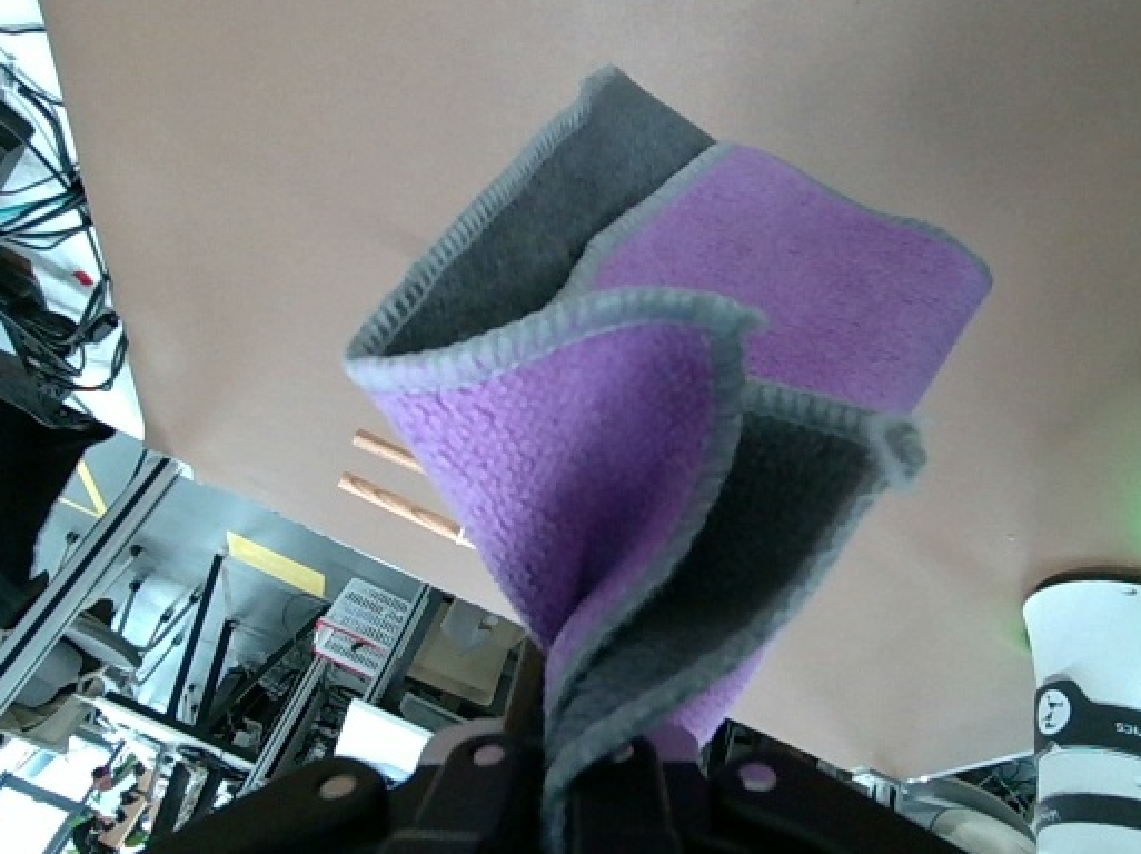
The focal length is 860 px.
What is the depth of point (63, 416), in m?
1.216
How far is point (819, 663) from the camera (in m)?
1.095
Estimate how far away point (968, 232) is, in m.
0.539
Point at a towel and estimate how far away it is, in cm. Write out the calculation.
Location: (655, 365)
Endpoints: (409, 274), (813, 588)
Apparent size = √((813 - 409)² + (588 - 274)²) = 512 px
Actual size ≈ 7.9 cm
Distance = focal length · actual size / apparent size = 860 · 7.9 / 512 = 13.3 cm
